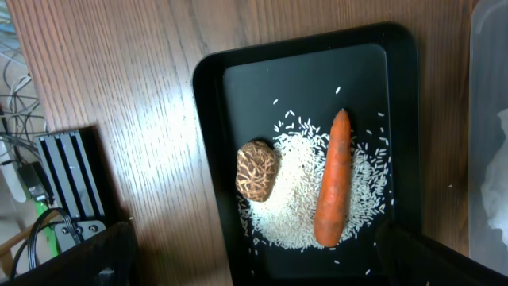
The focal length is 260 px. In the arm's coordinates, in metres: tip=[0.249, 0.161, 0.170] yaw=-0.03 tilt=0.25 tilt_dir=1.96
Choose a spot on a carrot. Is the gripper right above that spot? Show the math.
Carrot: pixel (330, 207)
Spot straight below the gripper: (273, 138)
Offset right in the picture ≈ 0.058 m
Offset up in the picture ≈ -0.062 m
Picture right, in the arm's axes = (cos(yaw), sin(yaw)) = (cos(-0.03), sin(-0.03)) = (1.000, -0.030)
Picture up, in the arm's axes = (-sin(yaw), cos(yaw)) = (0.030, 1.000)
Move = offset right * picture right + offset up * picture up = 0.058 * (1.000, -0.030) + (-0.062) * (0.030, 1.000) = (0.056, -0.064) m
New position = tip + move = (0.249, 0.161) + (0.056, -0.064) = (0.305, 0.097) m
Distance to move = sqrt(0.056^2 + (-0.064)^2) = 0.085 m
Lined up (within 0.02 m)? 0.085 >= 0.02, so no
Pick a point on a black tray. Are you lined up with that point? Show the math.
Black tray: pixel (362, 59)
Spot straight below the gripper: (273, 138)
Offset right in the picture ≈ 0.081 m
Offset up in the picture ≈ 0.078 m
Picture right, in the arm's axes = (cos(yaw), sin(yaw)) = (cos(-0.03), sin(-0.03)) = (1.000, -0.030)
Picture up, in the arm's axes = (-sin(yaw), cos(yaw)) = (0.030, 1.000)
Move = offset right * picture right + offset up * picture up = 0.081 * (1.000, -0.030) + 0.078 * (0.030, 1.000) = (0.083, 0.076) m
New position = tip + move = (0.249, 0.161) + (0.083, 0.076) = (0.332, 0.237) m
Distance to move = sqrt(0.083^2 + 0.076^2) = 0.113 m
Lined up (within 0.02 m)? 0.113 >= 0.02, so no
